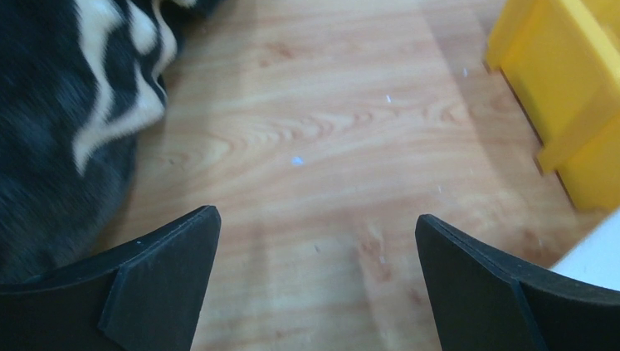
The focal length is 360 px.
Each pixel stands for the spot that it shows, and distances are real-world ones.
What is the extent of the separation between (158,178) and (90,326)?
181 millimetres

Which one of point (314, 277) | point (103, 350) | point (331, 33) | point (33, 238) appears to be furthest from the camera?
point (331, 33)

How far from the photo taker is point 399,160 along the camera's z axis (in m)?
0.23

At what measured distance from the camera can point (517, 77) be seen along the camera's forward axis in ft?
0.80

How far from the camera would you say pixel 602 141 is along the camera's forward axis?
0.17 m

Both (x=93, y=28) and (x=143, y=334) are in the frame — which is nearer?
(x=143, y=334)

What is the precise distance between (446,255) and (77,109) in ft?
0.47

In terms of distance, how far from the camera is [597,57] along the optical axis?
167 millimetres

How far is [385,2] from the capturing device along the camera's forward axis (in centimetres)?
31.3

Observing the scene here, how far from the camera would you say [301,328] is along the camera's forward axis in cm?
19.0

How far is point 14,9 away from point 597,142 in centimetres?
24.7

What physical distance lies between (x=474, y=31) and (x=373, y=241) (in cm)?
19.9

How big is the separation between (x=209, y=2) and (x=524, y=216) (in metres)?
0.24

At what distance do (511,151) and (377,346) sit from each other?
0.15 metres

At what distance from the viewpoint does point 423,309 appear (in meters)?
0.19

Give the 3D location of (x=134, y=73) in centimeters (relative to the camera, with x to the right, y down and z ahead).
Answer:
(-8.5, -5.0, 17.5)

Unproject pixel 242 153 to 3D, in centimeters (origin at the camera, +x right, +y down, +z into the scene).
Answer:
(-4.6, -1.5, 24.6)

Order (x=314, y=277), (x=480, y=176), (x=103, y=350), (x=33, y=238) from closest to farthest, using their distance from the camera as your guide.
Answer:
(x=103, y=350) → (x=33, y=238) → (x=314, y=277) → (x=480, y=176)

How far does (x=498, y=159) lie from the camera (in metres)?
0.23

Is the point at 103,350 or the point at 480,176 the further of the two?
the point at 480,176

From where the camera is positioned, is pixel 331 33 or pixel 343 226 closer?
pixel 343 226

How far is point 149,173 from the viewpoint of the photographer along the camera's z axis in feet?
0.80

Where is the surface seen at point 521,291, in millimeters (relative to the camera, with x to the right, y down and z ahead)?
(45, 25, 75)
